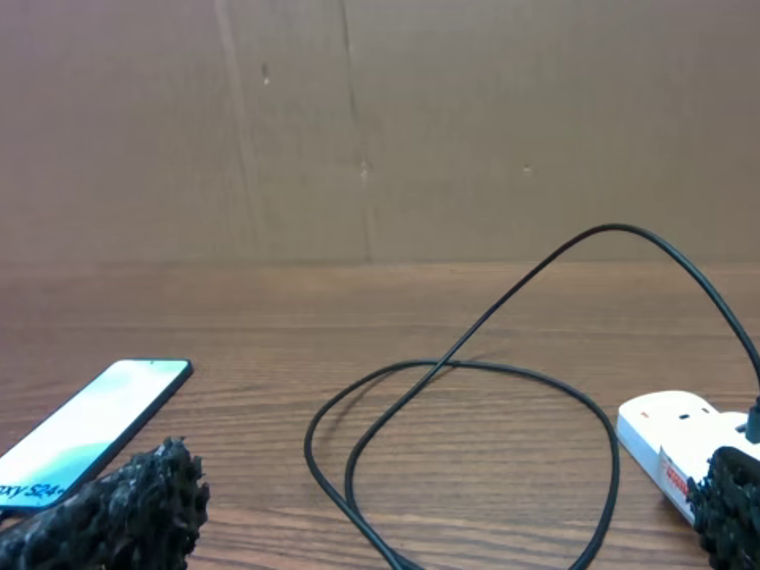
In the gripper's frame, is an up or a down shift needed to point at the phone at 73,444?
down
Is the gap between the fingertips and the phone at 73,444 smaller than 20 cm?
no
